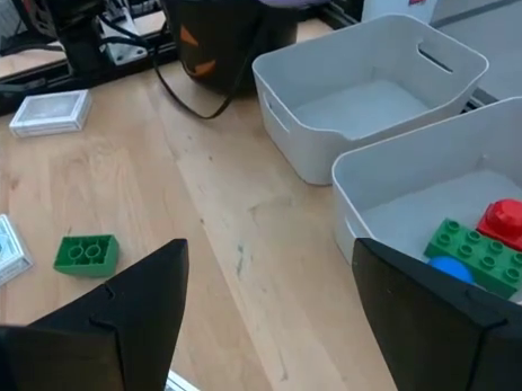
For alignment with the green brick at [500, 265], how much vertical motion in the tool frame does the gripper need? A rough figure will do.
90mm down
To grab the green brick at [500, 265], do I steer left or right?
right
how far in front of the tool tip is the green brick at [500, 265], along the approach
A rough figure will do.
around 134mm
